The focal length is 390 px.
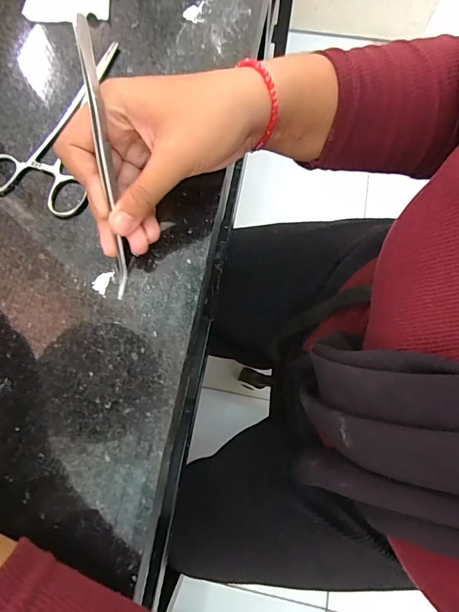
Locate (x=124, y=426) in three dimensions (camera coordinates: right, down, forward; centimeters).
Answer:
(-6.0, 6.8, 22.2)

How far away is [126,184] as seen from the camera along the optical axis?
0.25 m

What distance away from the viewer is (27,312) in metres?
0.24

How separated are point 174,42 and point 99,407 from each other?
27.7 cm

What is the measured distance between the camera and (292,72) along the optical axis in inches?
9.21

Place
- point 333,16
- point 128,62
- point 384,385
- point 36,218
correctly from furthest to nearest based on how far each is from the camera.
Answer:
point 333,16
point 128,62
point 36,218
point 384,385

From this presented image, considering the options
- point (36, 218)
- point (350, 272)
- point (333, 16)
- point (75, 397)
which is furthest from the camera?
point (333, 16)

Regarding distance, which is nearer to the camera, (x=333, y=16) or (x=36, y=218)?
(x=36, y=218)

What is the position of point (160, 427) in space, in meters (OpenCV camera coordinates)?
(-0.039, 0.069, 0.222)

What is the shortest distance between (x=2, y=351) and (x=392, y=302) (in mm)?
233

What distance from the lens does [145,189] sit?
22.1 cm

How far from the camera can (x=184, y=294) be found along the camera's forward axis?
0.805 feet

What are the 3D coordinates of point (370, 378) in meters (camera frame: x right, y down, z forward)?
(0.073, 0.038, 0.207)

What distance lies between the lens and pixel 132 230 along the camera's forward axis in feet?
0.76

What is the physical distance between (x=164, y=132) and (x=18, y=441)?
190 millimetres

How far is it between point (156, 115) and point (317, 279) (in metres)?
0.30

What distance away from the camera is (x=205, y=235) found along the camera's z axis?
0.842ft

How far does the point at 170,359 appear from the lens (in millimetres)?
233

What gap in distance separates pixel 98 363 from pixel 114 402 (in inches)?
1.00

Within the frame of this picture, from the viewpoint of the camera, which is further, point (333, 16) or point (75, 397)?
point (333, 16)

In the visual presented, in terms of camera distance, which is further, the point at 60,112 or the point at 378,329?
the point at 60,112

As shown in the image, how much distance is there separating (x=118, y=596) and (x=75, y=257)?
0.618ft

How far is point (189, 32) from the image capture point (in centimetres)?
30.9
